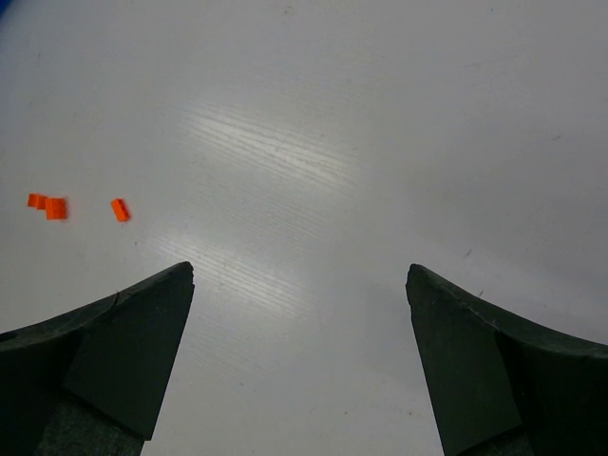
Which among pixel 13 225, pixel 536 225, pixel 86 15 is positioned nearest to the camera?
pixel 536 225

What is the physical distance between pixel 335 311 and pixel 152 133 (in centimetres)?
26.2

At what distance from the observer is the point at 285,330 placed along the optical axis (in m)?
0.358

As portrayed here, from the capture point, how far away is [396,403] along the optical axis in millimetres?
334

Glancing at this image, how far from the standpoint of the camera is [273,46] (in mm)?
355

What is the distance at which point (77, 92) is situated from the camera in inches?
16.25

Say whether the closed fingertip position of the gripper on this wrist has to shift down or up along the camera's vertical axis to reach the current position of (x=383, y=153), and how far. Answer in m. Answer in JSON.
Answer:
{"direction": "up", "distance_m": 0.083}

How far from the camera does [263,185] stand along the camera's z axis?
0.360m

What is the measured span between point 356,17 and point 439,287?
30.2 cm

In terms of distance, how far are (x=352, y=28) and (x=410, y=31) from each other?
52 millimetres

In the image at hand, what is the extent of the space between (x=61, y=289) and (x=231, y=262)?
0.218 metres

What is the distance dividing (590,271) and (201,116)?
37.2cm

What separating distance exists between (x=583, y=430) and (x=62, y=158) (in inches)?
19.67

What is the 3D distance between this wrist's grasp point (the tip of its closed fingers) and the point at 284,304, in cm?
21.7

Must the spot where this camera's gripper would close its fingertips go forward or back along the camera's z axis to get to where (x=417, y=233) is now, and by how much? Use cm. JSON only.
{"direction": "forward", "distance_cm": 17.7}

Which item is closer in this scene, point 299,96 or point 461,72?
point 461,72

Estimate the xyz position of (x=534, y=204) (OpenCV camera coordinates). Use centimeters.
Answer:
(18.2, -1.7, 30.3)

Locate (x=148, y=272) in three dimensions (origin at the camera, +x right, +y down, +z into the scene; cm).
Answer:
(-17.3, 4.9, 39.5)

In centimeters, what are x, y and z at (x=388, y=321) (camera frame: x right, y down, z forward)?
(6.8, 8.6, 33.4)

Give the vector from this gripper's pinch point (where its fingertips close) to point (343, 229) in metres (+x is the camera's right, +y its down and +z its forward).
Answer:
(0.034, -0.015, 0.193)

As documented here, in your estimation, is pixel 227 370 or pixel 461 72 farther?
pixel 227 370

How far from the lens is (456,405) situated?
9.8 centimetres

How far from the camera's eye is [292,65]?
0.351 m

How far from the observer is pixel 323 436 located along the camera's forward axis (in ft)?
1.154

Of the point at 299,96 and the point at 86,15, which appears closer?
the point at 299,96

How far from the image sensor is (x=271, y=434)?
1.197 feet

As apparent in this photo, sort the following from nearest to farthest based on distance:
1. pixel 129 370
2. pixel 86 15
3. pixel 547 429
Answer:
pixel 547 429 → pixel 129 370 → pixel 86 15
